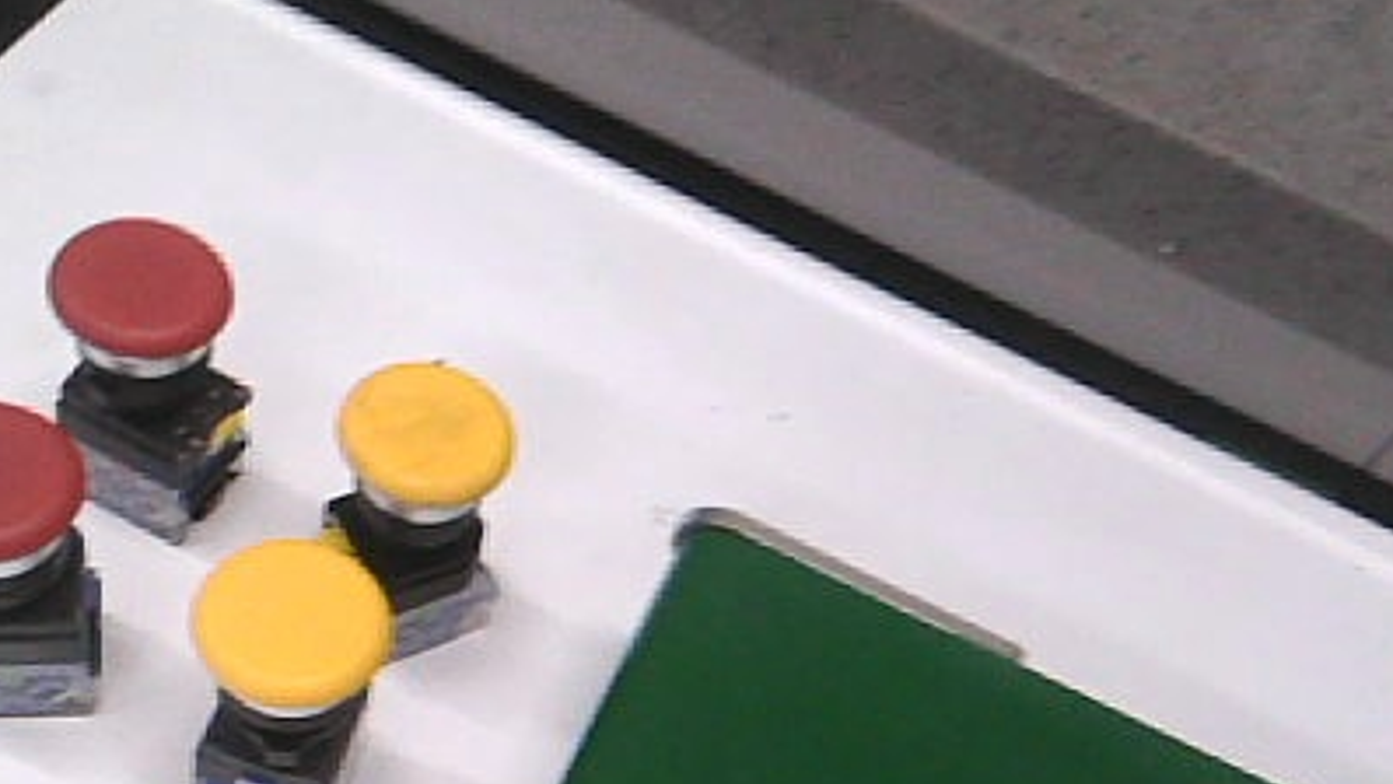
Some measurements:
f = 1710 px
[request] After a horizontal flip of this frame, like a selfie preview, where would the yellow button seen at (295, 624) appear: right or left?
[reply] Right.
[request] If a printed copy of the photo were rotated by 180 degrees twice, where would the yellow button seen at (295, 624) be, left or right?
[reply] Left.
